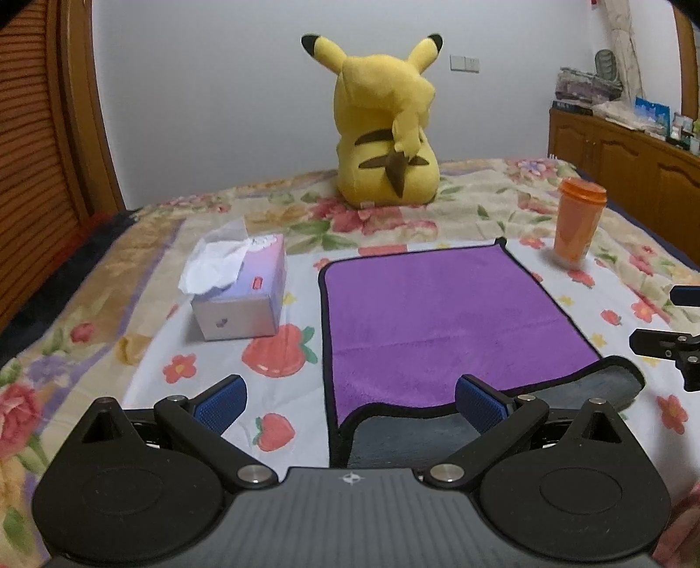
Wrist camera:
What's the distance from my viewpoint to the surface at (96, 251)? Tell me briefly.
Estimated at 54.6 centimetres.
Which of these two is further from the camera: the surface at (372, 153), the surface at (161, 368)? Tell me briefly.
Probably the surface at (372, 153).
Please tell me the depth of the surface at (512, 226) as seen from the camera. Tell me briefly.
Around 59.8 centimetres.
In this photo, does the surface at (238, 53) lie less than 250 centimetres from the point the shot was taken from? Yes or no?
Yes
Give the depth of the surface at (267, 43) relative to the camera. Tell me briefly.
Looks like 116.1 centimetres.
